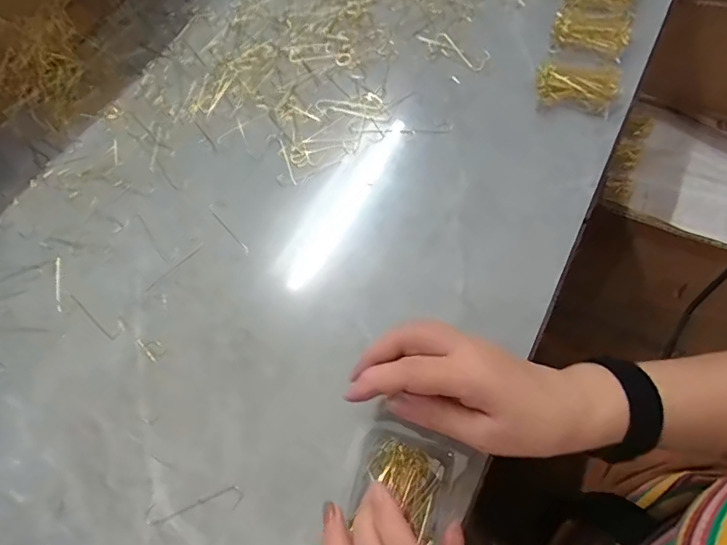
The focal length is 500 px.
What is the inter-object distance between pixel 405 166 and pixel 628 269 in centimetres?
31.3

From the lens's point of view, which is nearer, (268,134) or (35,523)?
(35,523)

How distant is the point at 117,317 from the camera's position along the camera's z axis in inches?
15.87

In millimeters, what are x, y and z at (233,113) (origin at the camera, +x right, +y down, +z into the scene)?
(-126, -156, 503)

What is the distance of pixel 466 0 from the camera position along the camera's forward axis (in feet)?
1.86

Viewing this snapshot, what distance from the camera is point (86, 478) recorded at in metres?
0.34

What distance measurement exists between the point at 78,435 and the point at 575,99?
49.9cm

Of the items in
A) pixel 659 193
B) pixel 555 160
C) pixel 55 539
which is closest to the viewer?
pixel 55 539

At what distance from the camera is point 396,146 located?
466mm

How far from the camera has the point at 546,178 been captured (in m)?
0.44

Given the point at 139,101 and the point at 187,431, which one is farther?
the point at 139,101

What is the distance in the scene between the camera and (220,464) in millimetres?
340

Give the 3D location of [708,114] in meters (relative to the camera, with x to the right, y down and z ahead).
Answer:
(0.524, -0.240, 0.747)

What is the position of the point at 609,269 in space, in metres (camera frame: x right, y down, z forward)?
(0.296, -0.004, 0.589)

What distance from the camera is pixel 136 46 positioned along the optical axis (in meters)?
0.56

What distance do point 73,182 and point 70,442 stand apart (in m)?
0.24

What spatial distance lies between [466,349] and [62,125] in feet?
1.51

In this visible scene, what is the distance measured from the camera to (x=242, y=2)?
590mm

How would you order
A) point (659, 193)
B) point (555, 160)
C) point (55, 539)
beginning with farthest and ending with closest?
point (659, 193)
point (555, 160)
point (55, 539)

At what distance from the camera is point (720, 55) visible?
656 millimetres

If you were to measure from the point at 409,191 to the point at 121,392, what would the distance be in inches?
10.99

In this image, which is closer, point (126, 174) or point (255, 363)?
point (255, 363)

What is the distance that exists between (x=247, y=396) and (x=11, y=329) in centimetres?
20.8
